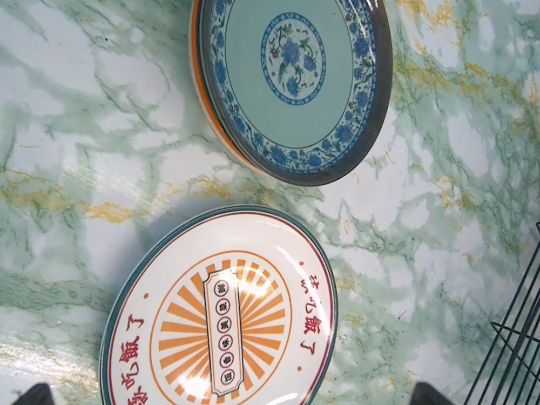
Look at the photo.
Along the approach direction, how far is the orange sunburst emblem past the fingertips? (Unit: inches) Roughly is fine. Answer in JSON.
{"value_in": 5}

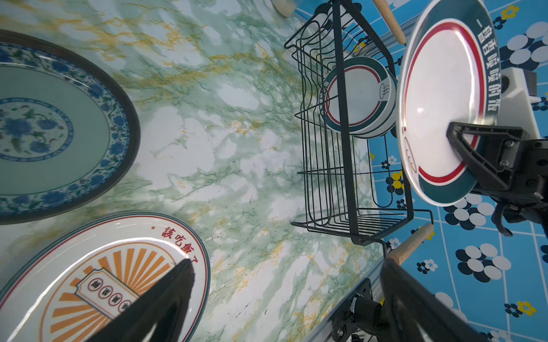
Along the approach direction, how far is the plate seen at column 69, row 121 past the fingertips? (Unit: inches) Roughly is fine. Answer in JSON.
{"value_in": 5}

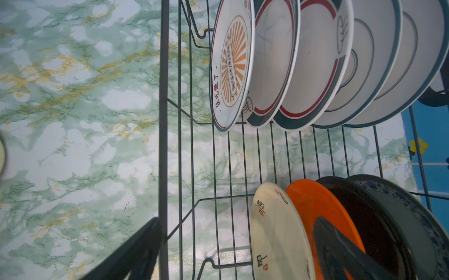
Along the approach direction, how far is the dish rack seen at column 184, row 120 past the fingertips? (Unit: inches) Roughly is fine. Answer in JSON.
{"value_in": 8}

